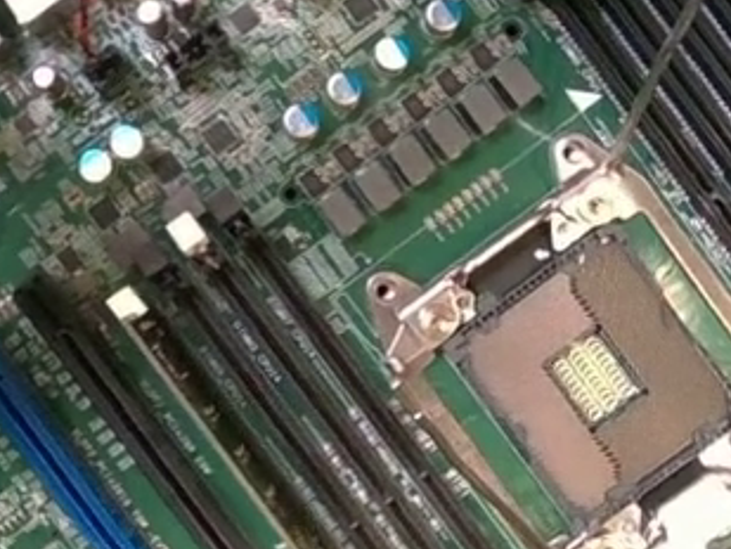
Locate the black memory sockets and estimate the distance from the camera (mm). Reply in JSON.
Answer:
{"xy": [363, 474], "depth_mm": 224}

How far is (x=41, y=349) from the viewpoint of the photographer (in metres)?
0.220

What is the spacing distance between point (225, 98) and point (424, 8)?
5.3cm

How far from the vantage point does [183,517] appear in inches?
8.47

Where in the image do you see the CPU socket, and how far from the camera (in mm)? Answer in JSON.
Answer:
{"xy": [592, 379], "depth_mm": 235}

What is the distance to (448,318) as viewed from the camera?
22.5 cm

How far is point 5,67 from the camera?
0.713 feet

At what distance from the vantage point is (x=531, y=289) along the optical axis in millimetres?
230

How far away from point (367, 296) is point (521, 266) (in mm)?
38

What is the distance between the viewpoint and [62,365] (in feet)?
0.724

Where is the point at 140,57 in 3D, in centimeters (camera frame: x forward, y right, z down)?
(22.1, -5.5, -5.3)

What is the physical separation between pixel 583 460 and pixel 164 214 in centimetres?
11.7

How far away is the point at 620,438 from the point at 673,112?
0.262ft

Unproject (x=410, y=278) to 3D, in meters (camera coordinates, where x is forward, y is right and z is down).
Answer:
(0.230, 0.010, 0.001)

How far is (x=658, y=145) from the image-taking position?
0.759ft

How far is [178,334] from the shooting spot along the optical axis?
8.75 inches
